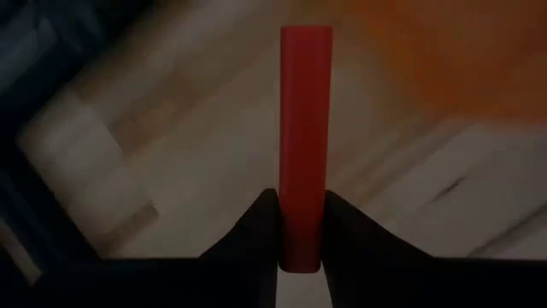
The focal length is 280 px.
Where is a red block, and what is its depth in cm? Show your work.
Position in the image: (305, 128)
Edges: (303, 272), (306, 26)
Span in pixels = sqrt((306 - 303)**2 + (272 - 26)**2) = 246 px
Physical span ~ 7.2 cm
Distance from the camera = focal length * physical span / span in pixels = 280 * 7.2 / 246 = 8.2 cm
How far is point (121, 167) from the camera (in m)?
0.180
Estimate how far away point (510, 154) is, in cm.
15.1
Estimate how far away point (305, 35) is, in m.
0.074
